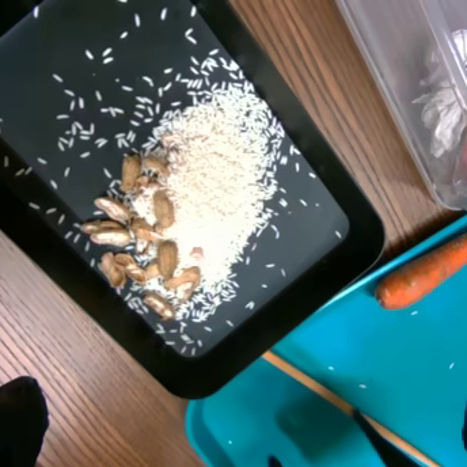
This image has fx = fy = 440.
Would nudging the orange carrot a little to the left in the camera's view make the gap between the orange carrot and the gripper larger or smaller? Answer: Smaller.
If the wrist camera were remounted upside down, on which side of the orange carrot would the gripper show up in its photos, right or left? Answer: Right.
